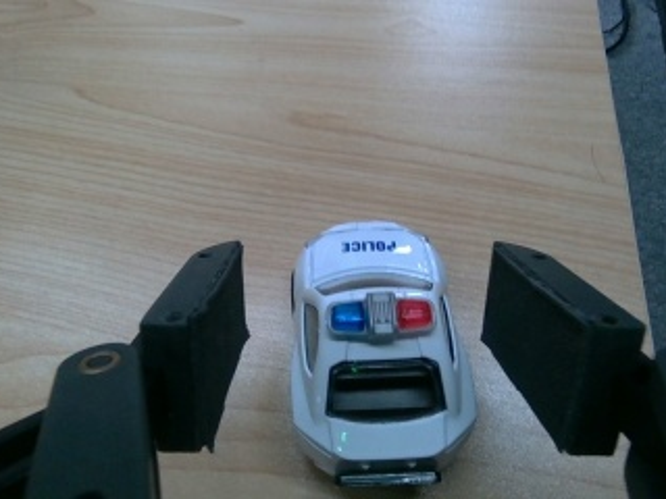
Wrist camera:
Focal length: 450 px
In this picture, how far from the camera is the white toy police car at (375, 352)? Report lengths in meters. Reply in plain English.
In this image, the depth of the white toy police car at (375, 352) is roughly 0.091 meters.
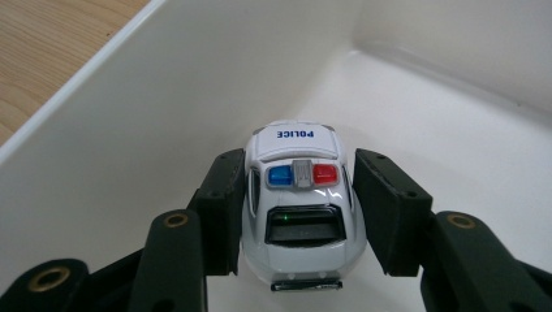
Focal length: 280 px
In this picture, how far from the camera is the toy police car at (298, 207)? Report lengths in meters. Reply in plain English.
In this image, the depth of the toy police car at (298, 207) is roughly 0.079 meters.
